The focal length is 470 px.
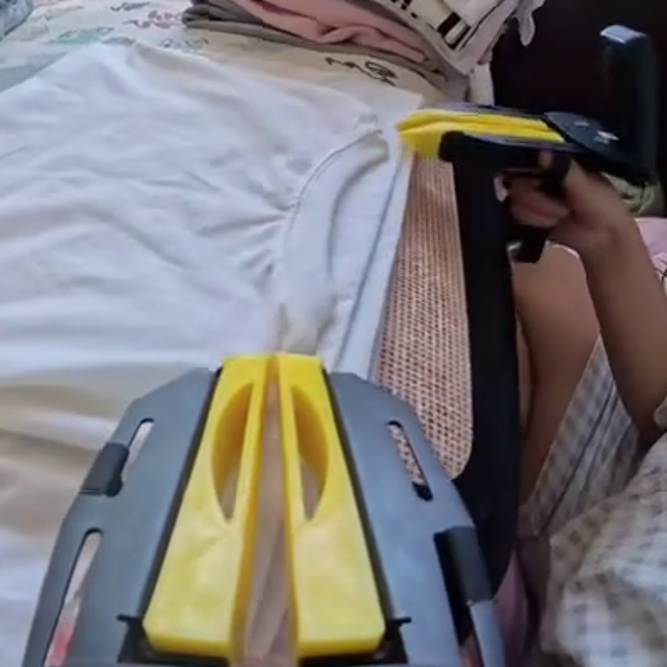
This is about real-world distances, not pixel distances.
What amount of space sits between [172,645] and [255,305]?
0.764ft

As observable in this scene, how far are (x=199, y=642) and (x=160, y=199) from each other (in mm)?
341

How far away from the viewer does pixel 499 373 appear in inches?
13.73

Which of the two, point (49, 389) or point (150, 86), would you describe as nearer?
point (49, 389)

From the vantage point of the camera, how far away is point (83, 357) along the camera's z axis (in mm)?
238

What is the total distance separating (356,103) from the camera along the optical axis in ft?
1.700

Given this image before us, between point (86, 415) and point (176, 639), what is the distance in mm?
190

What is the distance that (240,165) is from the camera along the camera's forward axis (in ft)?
1.264

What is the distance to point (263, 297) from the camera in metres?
0.286

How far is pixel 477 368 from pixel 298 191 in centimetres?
19.4

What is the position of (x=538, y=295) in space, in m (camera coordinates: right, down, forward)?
(0.307, -0.057, 0.677)

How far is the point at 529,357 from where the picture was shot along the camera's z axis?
68.5cm

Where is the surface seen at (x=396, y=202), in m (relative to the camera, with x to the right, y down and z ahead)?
(0.054, -0.109, 0.388)

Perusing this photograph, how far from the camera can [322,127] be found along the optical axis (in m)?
0.460

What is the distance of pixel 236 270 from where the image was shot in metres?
0.299

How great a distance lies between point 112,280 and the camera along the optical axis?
28.0 cm

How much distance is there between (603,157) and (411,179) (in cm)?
20.0

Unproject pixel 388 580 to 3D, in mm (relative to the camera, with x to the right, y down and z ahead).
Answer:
(10, 39, 69)

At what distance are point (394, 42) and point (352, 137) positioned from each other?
14.76 inches

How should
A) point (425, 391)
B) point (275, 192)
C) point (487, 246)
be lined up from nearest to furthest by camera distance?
point (425, 391), point (275, 192), point (487, 246)

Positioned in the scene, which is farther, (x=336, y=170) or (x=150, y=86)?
(x=150, y=86)

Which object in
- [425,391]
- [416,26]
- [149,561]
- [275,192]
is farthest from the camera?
[416,26]

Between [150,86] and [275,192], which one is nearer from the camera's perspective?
[275,192]
